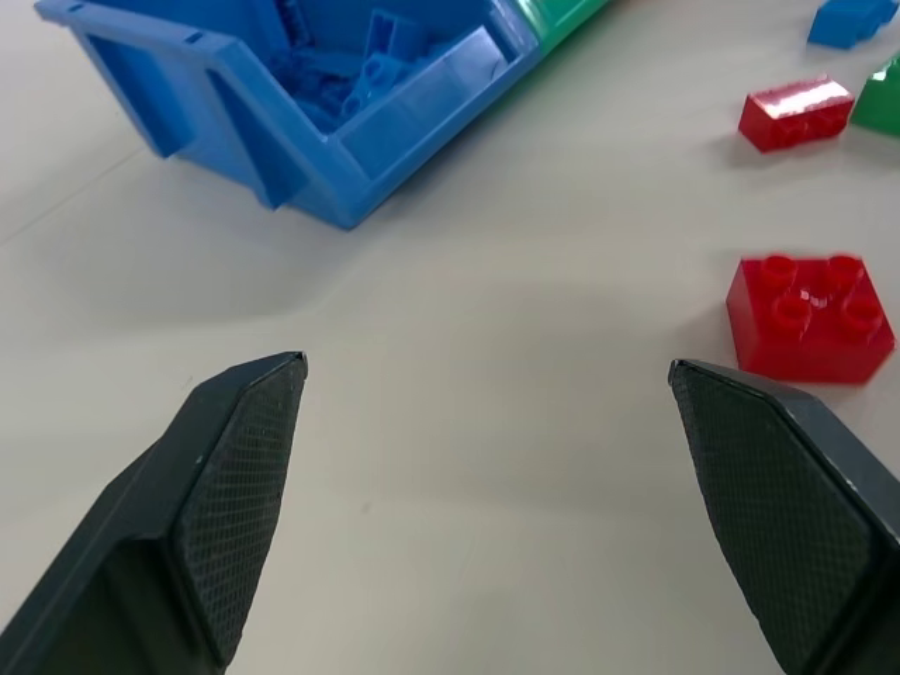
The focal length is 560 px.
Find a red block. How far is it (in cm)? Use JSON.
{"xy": [807, 317], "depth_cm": 13.9}
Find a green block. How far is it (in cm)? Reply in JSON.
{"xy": [876, 111], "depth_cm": 20.4}
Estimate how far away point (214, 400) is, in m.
0.074
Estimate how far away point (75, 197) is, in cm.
29.8
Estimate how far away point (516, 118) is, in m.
0.257
